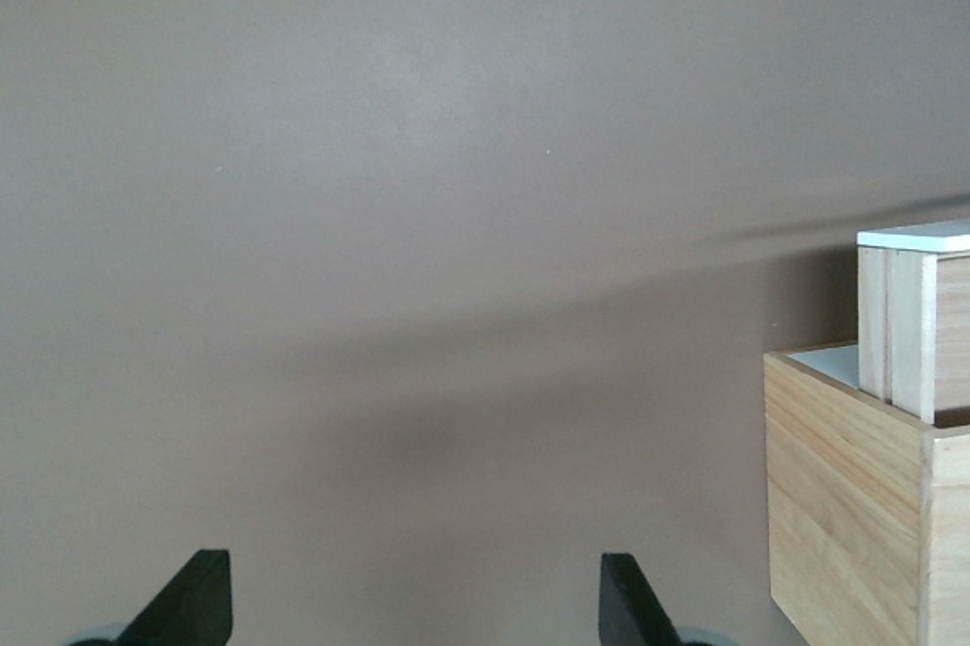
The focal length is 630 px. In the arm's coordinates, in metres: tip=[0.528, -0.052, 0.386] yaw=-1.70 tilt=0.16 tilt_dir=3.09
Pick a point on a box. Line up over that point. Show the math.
Box: pixel (865, 517)
Where the gripper would land: (438, 292)
Error right in the picture ≈ 0.300 m
Error up in the picture ≈ -0.139 m
Picture right, in the arm's axes = (cos(yaw), sin(yaw)) = (cos(-1.70), sin(-1.70)) = (-0.129, -0.992)
Picture up, in the arm's axes = (-sin(yaw), cos(yaw)) = (0.992, -0.129)
Move = error right · picture right + error up · picture up = 0.300 · (-0.129, -0.992) + (-0.139) · (0.992, -0.129) = (-0.177, -0.280) m
New position = tip + move = (0.528, -0.052) + (-0.177, -0.280) = (0.351, -0.332) m
Distance to move = √((-0.177)² + (-0.280)²) = 0.331 m
Already lined up (within 0.02 m)? 0.331 ≥ 0.02, so no
